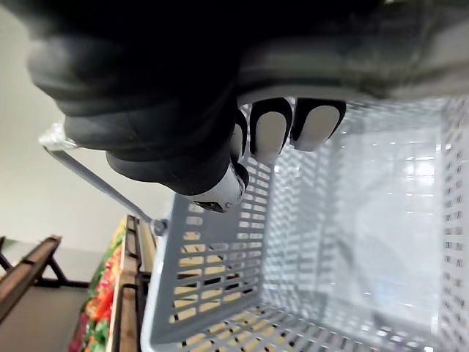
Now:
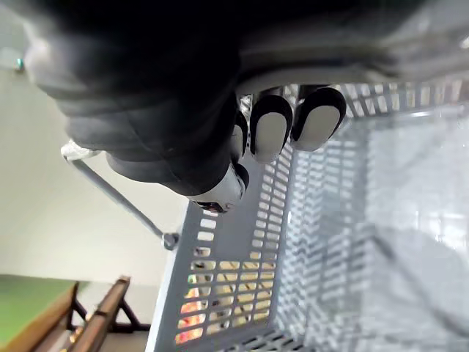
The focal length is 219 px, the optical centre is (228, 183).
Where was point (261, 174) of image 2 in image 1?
hidden
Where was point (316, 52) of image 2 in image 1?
on the gripper
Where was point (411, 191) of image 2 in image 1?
hidden
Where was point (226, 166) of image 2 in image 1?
on the gripper
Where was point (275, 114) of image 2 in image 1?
on the gripper
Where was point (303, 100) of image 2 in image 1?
on the gripper
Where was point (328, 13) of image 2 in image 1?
on the gripper
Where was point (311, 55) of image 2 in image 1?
on the gripper
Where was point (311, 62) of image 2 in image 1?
on the gripper
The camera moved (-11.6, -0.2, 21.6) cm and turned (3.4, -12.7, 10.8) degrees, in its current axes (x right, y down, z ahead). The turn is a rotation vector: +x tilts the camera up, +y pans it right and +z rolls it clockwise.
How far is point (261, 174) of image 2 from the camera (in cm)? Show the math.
Match in image 1: hidden, so can't triangulate
Depth by eye ≈ 27.5 cm
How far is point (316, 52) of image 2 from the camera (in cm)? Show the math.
Match in image 1: it moves with the camera, so can't triangulate
Depth by eye ≈ 6.2 cm
